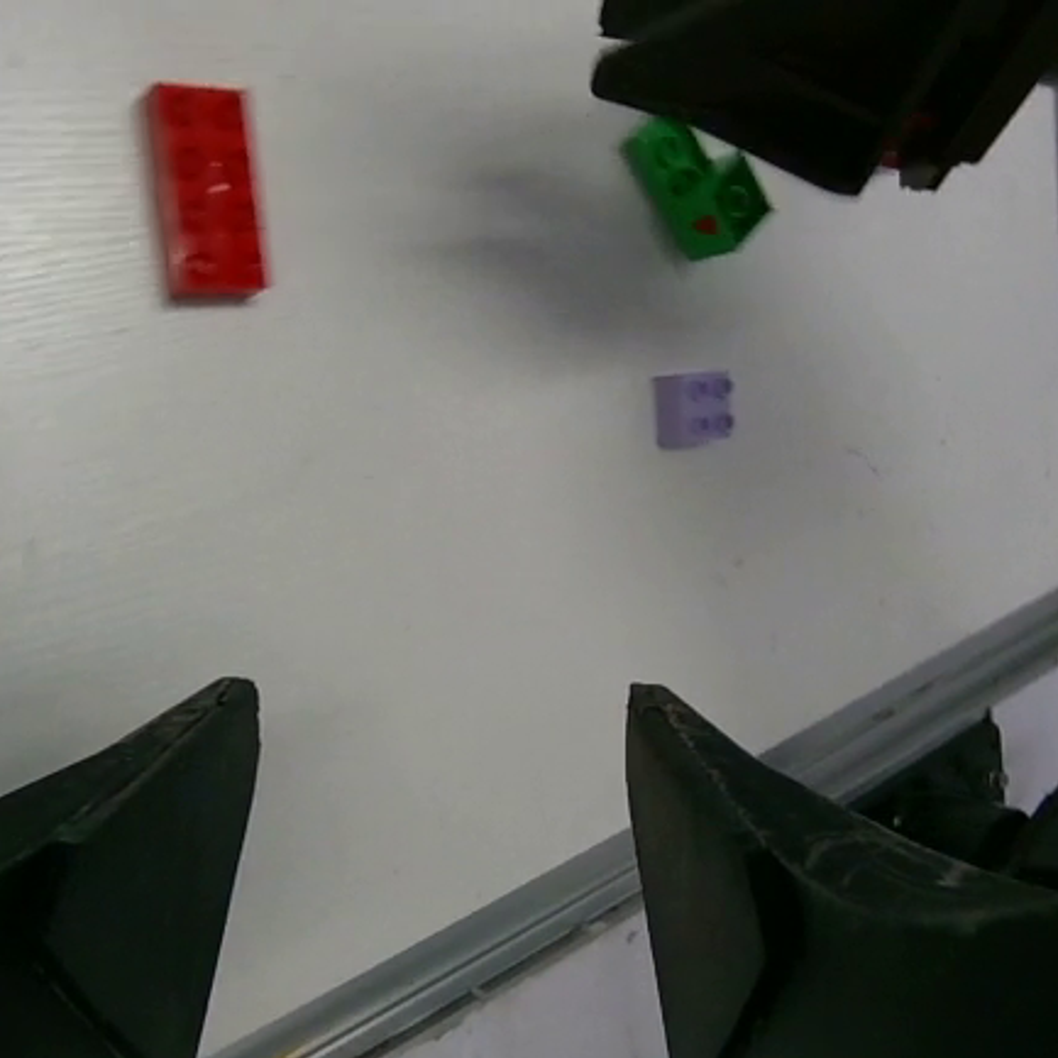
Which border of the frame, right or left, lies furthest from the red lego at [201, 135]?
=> right
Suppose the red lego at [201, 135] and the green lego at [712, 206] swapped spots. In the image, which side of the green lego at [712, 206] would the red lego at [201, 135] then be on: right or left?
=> right
